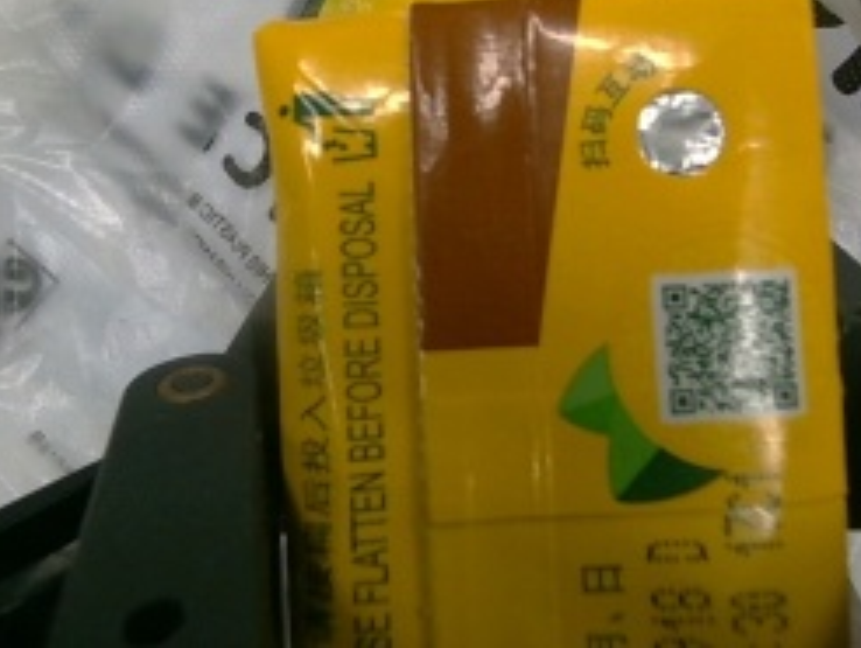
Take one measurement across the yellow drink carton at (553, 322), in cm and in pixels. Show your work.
Real span ≈ 5.0 cm
Opposite edges: (278, 337), (834, 307)
Apparent span = sqrt((834 - 278)^2 + (337 - 307)^2) = 557 px
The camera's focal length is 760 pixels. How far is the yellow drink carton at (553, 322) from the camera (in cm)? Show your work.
Depth = focal length * real span / apparent span = 760 * 5.0 / 557 = 6.8 cm
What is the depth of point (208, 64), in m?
0.16
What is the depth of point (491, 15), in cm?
6.9
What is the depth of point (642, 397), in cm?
6.7
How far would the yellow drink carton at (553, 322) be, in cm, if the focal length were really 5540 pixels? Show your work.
Depth = focal length * real span / apparent span = 5540 * 5.0 / 557 = 49.7 cm
